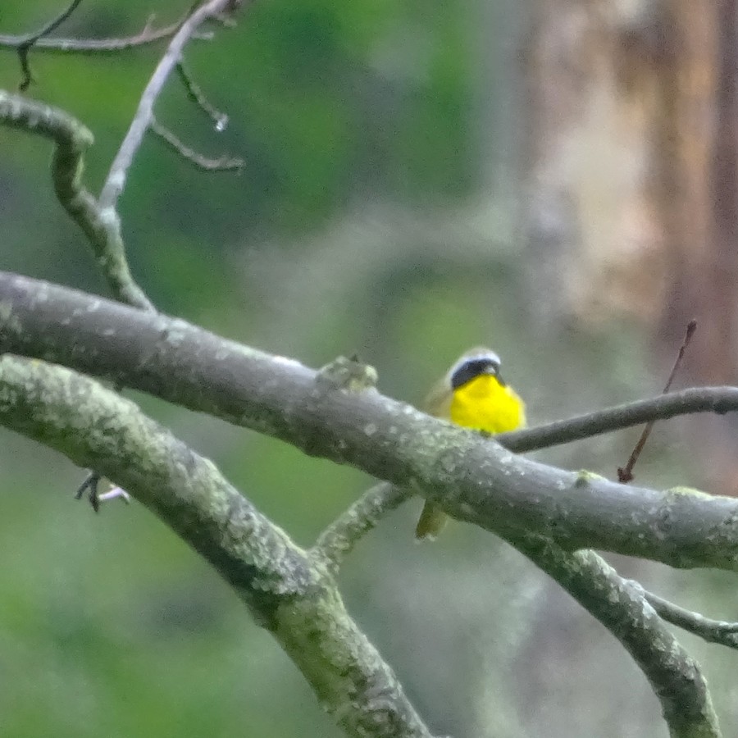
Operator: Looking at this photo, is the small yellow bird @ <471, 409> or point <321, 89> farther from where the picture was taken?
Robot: Point <321, 89>.
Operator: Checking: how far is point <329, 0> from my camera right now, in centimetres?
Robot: 129.4 centimetres.
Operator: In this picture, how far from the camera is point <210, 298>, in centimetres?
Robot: 125.3 centimetres.
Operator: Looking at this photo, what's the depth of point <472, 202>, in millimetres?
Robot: 1222 millimetres.
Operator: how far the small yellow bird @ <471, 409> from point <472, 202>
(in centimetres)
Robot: 27.4 centimetres.
